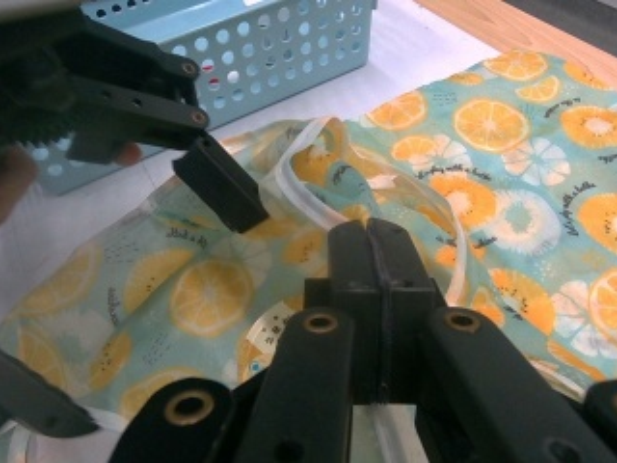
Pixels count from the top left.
What distance separates the basket located at (x=257, y=47) from the camera?
A. 461 millimeters
B. 737 millimeters
C. 180 millimeters
D. 288 millimeters
Answer: D
How far off is the spot at (x=486, y=230) from whoever took this picture?
A. 244 millimeters
B. 159 millimeters
Answer: A
Which has the lower depth value, the spot at (x=602, y=64) or the spot at (x=122, y=249)?
A. the spot at (x=602, y=64)
B. the spot at (x=122, y=249)
Answer: B
I'd like the distance from the camera to the spot at (x=10, y=87).
A. 85 millimeters
B. 128 millimeters
Answer: B
Along the viewing direction, how far away is the spot at (x=45, y=330)?
A. 471 millimeters
B. 101 millimeters
C. 218 millimeters
D. 47 millimeters
Answer: C
Using depth, how far is the basket located at (x=257, y=47) from the spot at (x=602, y=64)?
A. 649 millimeters
B. 305 millimeters
Answer: B
